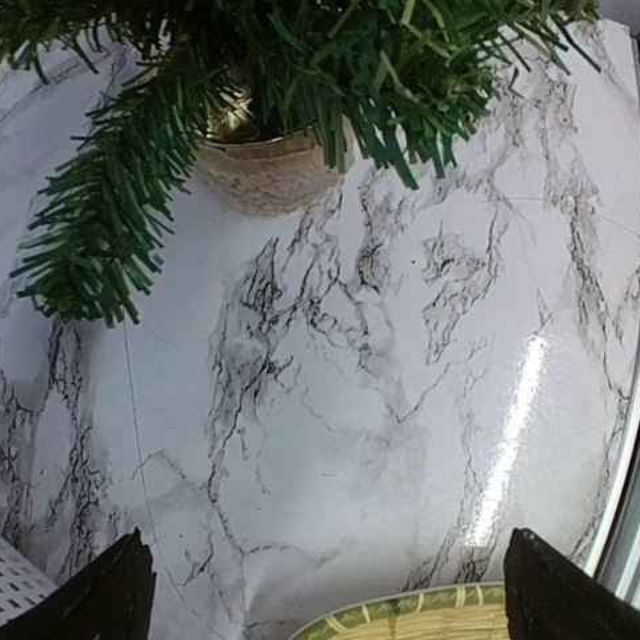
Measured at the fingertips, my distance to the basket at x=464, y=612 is 12.0 centimetres.
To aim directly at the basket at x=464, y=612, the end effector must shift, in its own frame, down.
